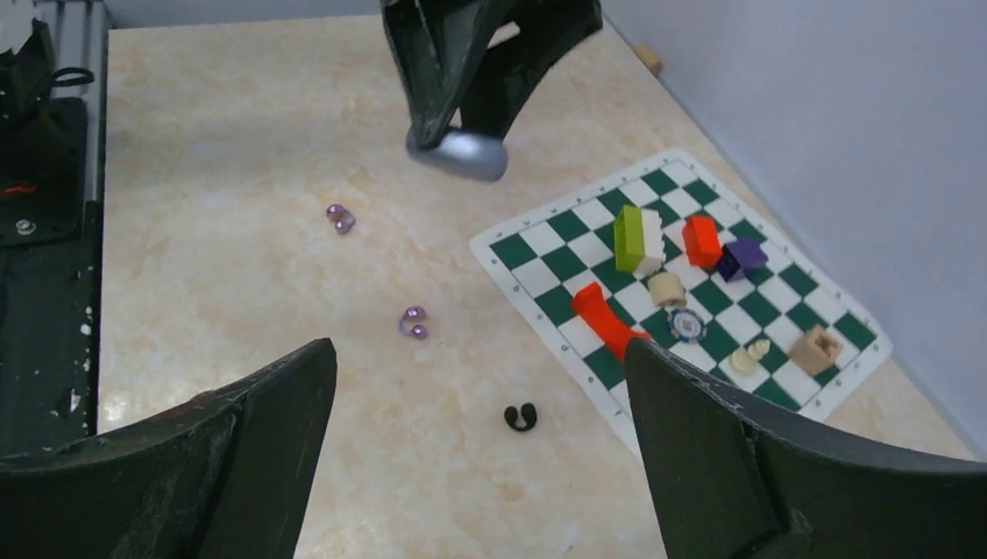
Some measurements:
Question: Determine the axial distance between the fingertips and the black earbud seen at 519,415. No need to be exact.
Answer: 0.11 metres

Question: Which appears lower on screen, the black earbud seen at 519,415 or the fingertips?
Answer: the black earbud seen at 519,415

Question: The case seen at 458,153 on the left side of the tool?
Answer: yes

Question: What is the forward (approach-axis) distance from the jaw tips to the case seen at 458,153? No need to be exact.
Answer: 0.16 metres

